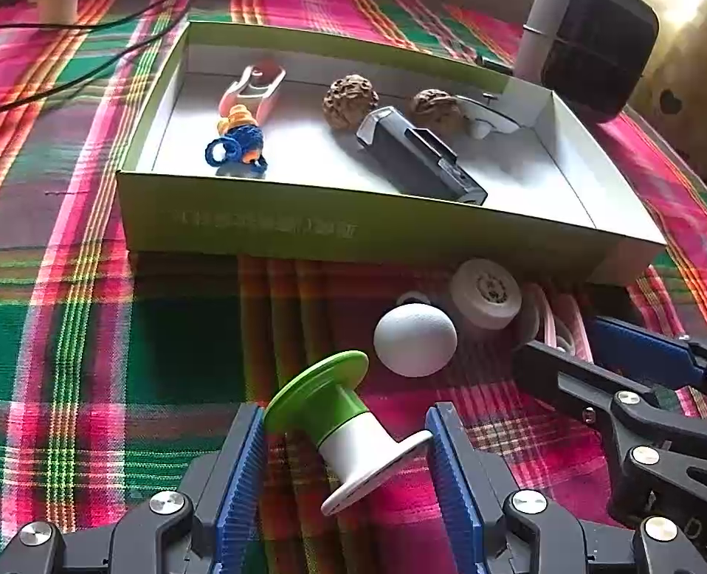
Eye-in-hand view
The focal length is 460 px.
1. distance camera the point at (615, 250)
18.7 centimeters
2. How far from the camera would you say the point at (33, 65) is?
21.7 centimeters
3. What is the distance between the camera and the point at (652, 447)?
8.8 centimeters
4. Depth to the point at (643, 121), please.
45.7 centimeters
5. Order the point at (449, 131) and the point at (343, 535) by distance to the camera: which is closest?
the point at (343, 535)
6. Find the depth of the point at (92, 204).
16.0 centimeters
